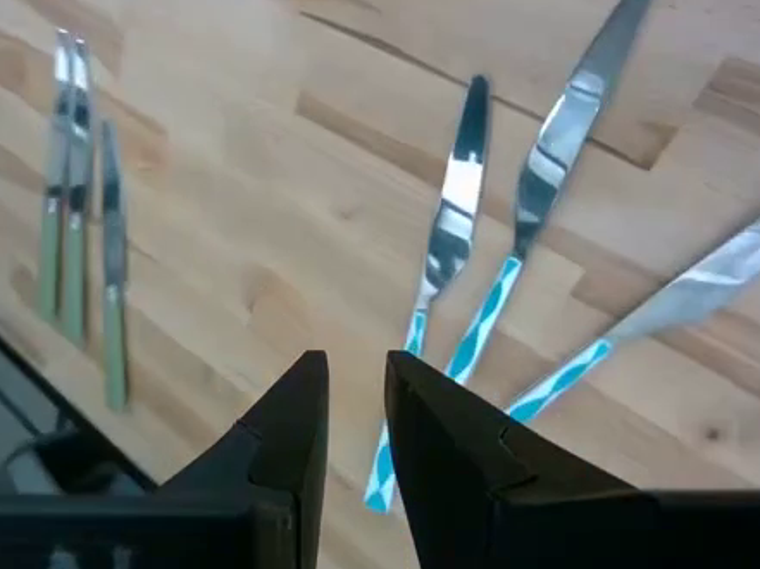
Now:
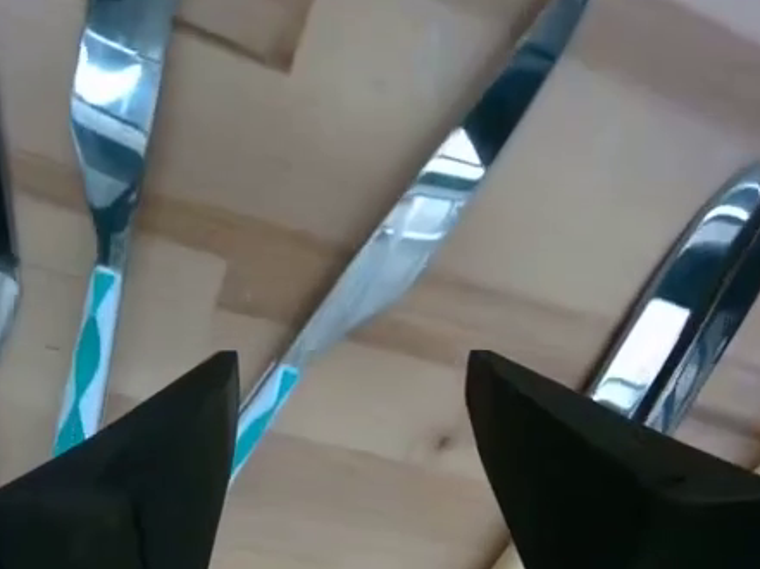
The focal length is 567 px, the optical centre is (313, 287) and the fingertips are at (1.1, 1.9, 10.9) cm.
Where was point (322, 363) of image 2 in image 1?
[628, 347]
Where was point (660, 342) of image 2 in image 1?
out of view
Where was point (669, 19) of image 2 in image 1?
out of view
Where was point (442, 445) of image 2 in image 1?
[712, 437]
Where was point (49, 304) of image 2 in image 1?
[480, 269]
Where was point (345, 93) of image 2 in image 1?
[685, 186]
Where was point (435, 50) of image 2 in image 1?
[757, 166]
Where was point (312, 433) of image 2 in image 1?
[611, 391]
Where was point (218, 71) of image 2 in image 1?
[607, 166]
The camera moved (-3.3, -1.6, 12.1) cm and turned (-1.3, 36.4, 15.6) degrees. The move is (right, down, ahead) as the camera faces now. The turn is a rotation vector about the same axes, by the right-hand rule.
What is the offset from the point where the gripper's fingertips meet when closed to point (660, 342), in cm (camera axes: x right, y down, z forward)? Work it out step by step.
Same point in image 1: out of view, so can't triangulate
Depth: about 15.9 cm
Right of the camera: about 9.9 cm
Down from the camera: about 1.6 cm
From the fingertips = (right, down, depth) - fingertips = (9.9, 1.6, 15.9) - (1.1, 1.9, 10.9) = (8.8, -0.3, 5.0) cm
Between the fingers? no
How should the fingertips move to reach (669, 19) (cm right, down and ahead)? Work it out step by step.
Same point in image 1: out of view, so can't triangulate
Depth: about 12.8 cm
Right of the camera: about 8.2 cm
Down from the camera: about -6.1 cm
From the fingertips = (right, down, depth) - fingertips = (8.2, -6.1, 12.8) - (1.1, 1.9, 10.9) = (7.1, -8.0, 1.9) cm
Between the fingers? no
